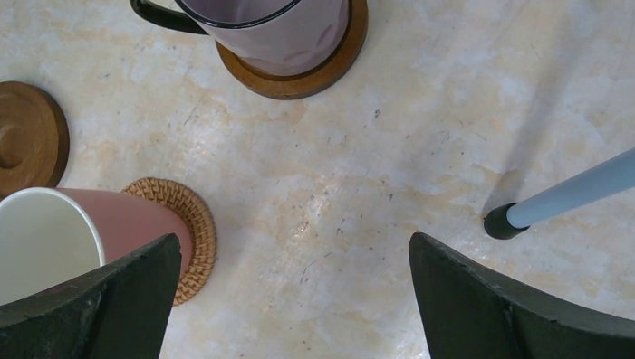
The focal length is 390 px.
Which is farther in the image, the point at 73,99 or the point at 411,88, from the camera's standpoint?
the point at 73,99

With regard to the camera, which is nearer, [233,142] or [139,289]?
[139,289]

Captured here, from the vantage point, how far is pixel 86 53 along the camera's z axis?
0.319 m

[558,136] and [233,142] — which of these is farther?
[233,142]

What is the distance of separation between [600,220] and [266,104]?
225 mm

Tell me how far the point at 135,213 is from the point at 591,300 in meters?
0.274

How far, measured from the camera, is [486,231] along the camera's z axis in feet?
0.803

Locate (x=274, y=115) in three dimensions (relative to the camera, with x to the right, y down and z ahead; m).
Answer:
(-0.032, -0.046, 0.282)

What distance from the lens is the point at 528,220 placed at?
0.207 m

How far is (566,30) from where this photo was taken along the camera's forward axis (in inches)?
9.69

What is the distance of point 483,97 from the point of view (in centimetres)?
25.4

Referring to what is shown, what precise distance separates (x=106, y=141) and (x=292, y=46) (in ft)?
0.612

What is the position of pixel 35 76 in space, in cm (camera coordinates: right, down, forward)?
(-24.4, -8.9, 32.9)

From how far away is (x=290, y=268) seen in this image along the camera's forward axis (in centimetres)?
27.4

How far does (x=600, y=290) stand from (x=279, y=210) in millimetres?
204

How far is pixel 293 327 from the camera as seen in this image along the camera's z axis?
0.271m

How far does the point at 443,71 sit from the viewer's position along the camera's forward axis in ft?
0.851
